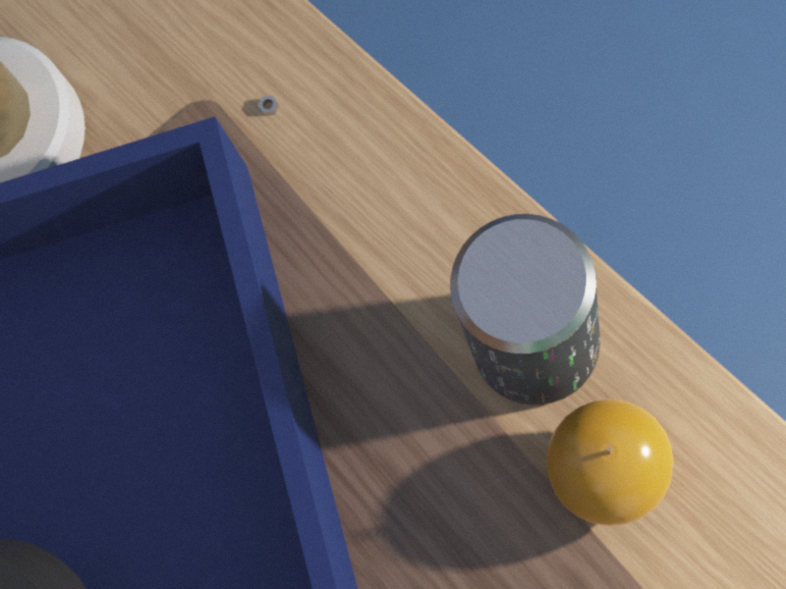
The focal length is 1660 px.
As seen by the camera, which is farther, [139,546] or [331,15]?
[331,15]

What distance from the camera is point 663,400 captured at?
0.85 m

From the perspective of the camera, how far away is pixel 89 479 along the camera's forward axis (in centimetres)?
87.0

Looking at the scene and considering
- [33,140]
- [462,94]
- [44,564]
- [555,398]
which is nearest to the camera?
[44,564]

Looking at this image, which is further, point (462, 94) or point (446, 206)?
point (462, 94)

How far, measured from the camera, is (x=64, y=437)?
2.882 feet

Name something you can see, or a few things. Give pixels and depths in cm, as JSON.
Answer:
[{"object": "can", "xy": [528, 307], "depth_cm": 74.2}]

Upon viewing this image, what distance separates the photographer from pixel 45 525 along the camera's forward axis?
867mm

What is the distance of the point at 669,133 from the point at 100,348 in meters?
0.80

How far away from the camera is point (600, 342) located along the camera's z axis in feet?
2.82

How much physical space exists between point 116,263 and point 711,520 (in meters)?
0.34

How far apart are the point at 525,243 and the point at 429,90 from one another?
864 millimetres

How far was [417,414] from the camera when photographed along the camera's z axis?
0.86 metres

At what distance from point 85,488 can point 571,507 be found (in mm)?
257

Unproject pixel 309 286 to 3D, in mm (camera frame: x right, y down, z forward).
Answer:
(-44, -4, 886)

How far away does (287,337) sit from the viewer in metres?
0.86

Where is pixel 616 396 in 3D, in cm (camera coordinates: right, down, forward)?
(11.5, 5.2, 85.0)

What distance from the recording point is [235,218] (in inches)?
32.32
